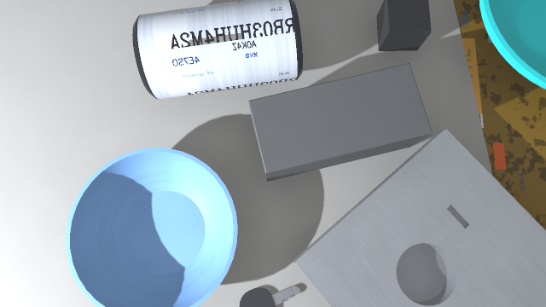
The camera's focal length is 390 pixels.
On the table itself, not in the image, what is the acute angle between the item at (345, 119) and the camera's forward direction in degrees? roughly 79 degrees
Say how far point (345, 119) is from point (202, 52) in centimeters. roughly 11.4 cm
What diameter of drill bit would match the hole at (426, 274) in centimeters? roughly 4.4 cm
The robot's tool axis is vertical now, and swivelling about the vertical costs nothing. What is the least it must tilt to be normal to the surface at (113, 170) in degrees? roughly 66 degrees
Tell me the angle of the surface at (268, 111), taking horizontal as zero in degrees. roughly 0 degrees
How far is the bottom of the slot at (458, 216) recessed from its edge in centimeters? roughly 0.4 cm
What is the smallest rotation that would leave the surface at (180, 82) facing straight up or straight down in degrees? roughly 66 degrees
